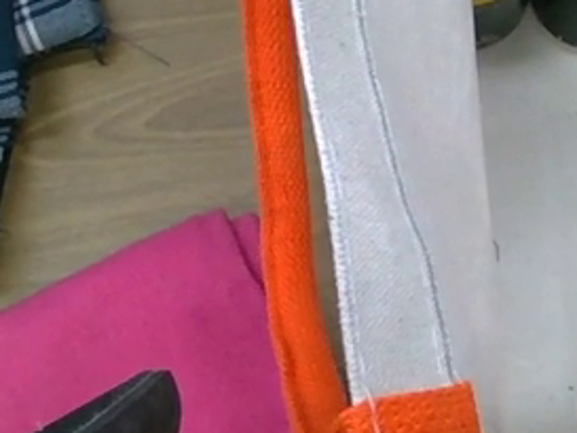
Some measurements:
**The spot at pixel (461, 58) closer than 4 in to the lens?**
No

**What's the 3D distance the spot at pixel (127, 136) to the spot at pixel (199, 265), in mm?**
86

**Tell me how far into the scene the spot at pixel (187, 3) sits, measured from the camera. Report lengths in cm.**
40.9

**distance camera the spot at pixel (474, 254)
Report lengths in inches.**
7.7

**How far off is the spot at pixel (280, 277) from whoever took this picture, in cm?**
14.0

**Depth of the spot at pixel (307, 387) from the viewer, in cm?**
13.4

